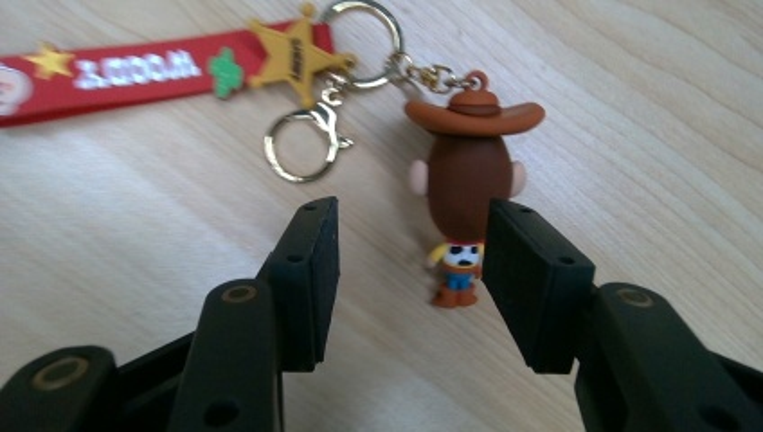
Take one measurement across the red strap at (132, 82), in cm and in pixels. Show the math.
Physical size ≈ 1.7 cm
Endpoints: (127, 47), (136, 104)
Size in pixels = √((136 - 127)² + (104 - 47)²) = 58 px
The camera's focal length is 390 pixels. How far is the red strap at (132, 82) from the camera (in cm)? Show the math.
Distance from the camera = focal length × physical size / size in pixels = 390 × 1.7 / 58 = 11.4 cm
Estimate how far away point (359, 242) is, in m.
0.14
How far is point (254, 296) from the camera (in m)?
0.07
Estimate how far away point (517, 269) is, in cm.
8.2
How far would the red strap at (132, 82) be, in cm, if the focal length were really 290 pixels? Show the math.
Distance from the camera = focal length × physical size / size in pixels = 290 × 1.7 / 58 = 8.5 cm
